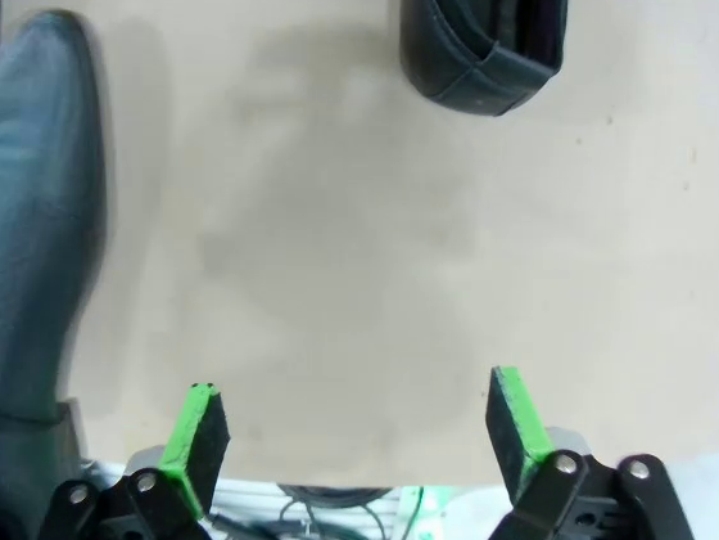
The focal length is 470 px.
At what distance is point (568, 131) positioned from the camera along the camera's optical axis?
25.1cm

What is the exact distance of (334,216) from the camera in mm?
263

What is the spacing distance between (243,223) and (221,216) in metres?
0.013

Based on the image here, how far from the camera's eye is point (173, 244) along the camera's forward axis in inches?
10.38

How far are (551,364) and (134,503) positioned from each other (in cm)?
29.5

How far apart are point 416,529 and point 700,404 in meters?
0.387

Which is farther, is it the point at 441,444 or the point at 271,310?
the point at 441,444

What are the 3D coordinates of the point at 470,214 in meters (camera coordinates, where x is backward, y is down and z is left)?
(-0.267, -0.033, -0.065)

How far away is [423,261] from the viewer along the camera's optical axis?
276mm

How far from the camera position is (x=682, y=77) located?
0.239m

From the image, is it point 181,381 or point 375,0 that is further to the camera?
point 181,381

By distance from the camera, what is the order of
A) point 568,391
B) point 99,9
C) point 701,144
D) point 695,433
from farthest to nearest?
point 695,433 > point 568,391 > point 701,144 > point 99,9

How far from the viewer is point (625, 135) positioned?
0.829ft

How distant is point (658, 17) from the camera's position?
8.81 inches

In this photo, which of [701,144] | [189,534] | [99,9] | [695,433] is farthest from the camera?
[695,433]

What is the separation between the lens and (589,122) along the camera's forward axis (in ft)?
0.819

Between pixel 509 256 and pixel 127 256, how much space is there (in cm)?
23.7

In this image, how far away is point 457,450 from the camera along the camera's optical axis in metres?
0.334

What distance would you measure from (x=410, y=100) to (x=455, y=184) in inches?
2.13

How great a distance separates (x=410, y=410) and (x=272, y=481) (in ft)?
0.413

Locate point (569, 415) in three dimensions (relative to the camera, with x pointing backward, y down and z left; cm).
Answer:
(-32.9, 11.4, -16.6)

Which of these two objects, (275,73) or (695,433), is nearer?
(275,73)

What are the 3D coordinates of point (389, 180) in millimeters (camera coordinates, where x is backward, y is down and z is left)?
(-257, -50, -17)
